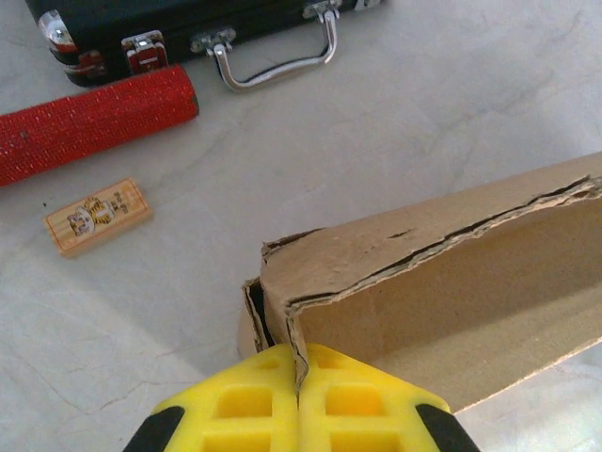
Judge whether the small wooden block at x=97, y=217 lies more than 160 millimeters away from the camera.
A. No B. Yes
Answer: B.
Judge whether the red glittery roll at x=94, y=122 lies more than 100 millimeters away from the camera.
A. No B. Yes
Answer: B.
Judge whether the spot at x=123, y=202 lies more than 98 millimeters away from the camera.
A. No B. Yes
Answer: B.
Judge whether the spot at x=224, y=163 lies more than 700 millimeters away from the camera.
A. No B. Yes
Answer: A.
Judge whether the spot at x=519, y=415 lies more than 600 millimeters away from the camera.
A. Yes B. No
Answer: B.
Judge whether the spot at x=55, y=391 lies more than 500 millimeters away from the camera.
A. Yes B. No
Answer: B.
